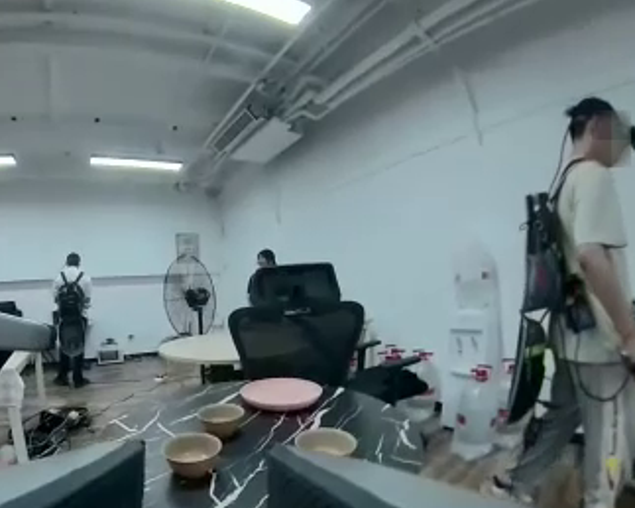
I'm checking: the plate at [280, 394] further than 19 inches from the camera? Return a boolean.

True

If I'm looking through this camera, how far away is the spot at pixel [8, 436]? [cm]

111.1 centimetres, roughly.

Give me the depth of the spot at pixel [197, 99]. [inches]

The camera is 131.3 inches from the spot at pixel [197, 99].

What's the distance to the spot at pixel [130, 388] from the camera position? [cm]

Its depth is about 265.7 centimetres.

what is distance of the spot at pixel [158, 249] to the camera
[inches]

The spot at pixel [158, 249] sits about 181.2 inches away.

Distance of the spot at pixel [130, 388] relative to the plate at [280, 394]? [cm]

It's about 284.3 centimetres.

